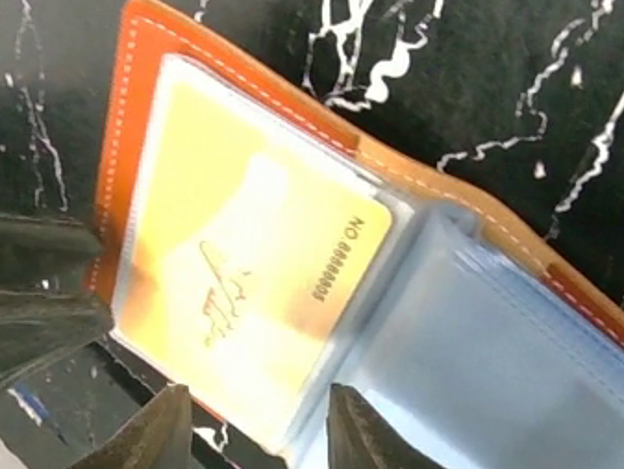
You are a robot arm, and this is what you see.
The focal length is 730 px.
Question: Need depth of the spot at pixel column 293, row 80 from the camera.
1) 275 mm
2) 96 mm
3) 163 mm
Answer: 3) 163 mm

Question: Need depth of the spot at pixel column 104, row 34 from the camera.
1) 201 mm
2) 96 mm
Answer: 1) 201 mm

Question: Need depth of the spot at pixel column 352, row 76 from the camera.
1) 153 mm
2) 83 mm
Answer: 1) 153 mm

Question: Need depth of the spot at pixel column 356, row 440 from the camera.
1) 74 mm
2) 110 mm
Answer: 2) 110 mm

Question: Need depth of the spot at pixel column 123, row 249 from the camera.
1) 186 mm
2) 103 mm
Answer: 1) 186 mm

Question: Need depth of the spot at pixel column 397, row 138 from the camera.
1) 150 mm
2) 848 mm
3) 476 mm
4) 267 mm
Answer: 1) 150 mm

